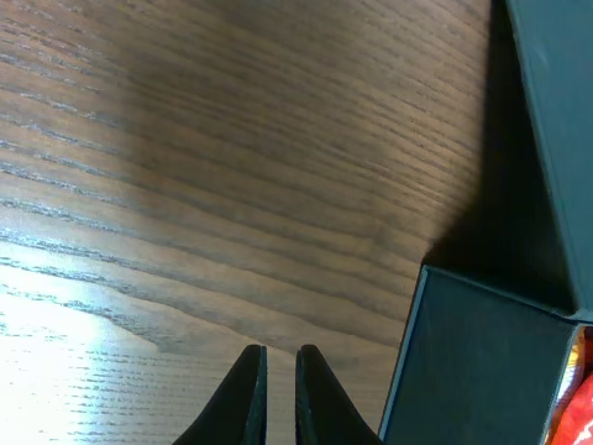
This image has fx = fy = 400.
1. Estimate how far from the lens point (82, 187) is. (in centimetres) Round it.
Somewhere near 15 centimetres.
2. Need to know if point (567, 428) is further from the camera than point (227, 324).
Yes.
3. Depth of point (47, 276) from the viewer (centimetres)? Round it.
Its depth is about 15 centimetres.
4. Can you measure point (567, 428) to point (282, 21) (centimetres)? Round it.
Around 26 centimetres, point to point.
